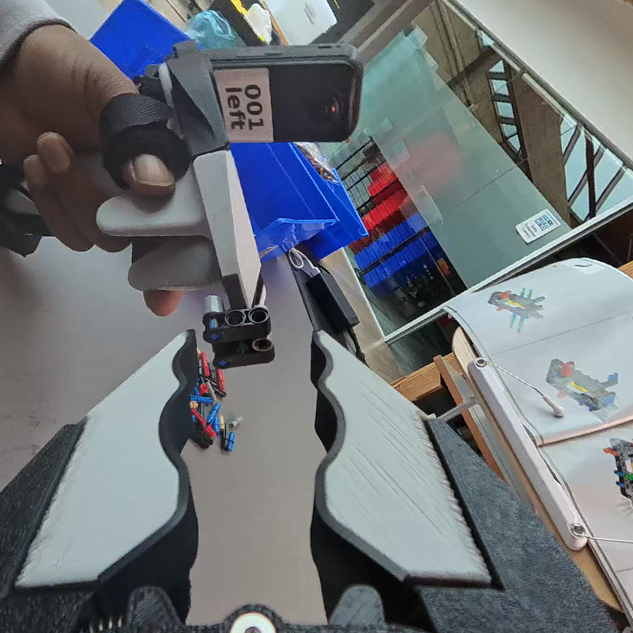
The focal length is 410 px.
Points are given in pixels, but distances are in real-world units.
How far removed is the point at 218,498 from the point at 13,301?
171 mm

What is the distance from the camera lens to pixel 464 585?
6.1 centimetres

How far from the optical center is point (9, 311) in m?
0.20

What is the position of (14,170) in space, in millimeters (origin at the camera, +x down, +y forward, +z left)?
(-75, 204, 157)

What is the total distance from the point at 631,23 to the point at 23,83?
5601mm

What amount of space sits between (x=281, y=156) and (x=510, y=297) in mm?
364

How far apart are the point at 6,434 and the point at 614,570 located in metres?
0.49

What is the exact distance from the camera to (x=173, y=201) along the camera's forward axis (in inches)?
6.49

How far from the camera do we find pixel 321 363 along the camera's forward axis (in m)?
0.12

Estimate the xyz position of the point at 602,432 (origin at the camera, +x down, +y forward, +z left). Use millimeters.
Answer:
(123, 449, -287)

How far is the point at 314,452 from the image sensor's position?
0.40 m

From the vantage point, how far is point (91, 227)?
196 mm

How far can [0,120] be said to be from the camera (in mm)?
201

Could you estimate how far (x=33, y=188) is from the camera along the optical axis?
0.618 feet

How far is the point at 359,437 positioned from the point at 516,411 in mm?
450

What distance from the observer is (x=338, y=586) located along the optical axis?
70 mm

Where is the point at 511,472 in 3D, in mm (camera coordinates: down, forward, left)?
(617, 1626, -742)
